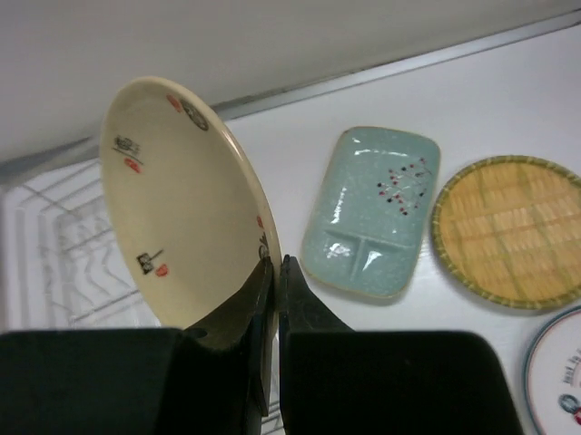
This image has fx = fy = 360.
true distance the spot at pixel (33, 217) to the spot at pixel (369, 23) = 24.0 inches
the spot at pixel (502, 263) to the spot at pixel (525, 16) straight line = 14.6 inches
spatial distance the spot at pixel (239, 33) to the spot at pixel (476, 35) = 13.7 inches
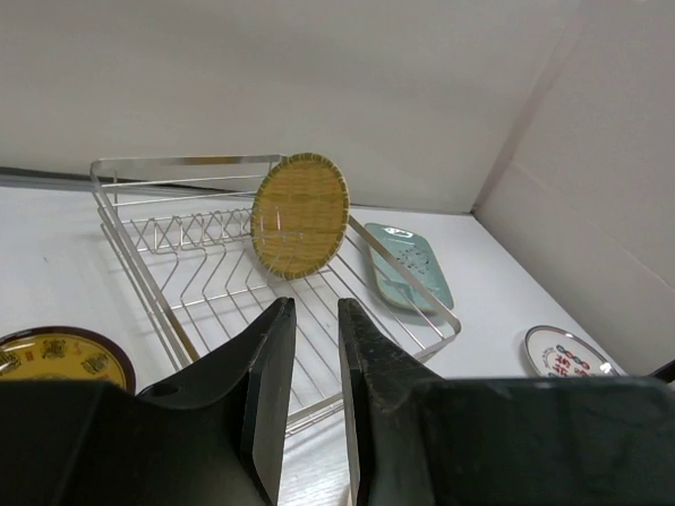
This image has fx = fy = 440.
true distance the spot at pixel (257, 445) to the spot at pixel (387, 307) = 24.3 inches
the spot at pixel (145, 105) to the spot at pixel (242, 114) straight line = 5.8 inches
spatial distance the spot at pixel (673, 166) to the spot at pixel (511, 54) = 13.9 inches
